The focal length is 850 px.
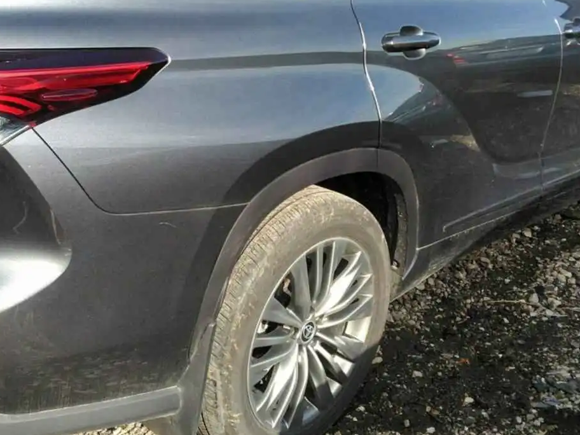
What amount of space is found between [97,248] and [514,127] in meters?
1.84

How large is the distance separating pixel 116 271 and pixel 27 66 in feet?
1.66

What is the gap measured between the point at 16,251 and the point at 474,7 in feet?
5.97

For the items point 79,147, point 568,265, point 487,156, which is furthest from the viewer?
point 568,265

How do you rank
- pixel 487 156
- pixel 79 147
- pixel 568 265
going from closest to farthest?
pixel 79 147 → pixel 487 156 → pixel 568 265

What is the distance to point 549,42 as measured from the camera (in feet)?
10.7

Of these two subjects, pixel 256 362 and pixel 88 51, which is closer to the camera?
pixel 88 51

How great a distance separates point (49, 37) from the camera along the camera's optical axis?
178 cm

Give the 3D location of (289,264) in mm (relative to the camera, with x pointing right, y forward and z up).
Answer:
(-6, 2373, -127)

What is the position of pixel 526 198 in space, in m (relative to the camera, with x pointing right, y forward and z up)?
(0.91, 3.44, 0.08)

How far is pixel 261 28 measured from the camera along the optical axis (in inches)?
85.5

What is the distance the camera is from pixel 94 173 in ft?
5.99

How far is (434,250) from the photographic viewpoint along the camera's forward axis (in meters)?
3.00

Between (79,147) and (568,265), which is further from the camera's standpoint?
(568,265)

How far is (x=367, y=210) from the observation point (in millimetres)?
2682

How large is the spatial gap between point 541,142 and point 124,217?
2031mm

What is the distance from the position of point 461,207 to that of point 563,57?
0.79 m

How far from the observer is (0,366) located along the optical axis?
1.87 m

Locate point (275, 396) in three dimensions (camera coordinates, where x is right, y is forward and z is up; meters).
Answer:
(-0.05, 2.57, -0.52)

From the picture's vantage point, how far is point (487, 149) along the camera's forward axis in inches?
121

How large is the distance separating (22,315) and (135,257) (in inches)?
11.1

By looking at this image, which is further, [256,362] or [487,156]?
[487,156]

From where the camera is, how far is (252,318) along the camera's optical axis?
7.58ft
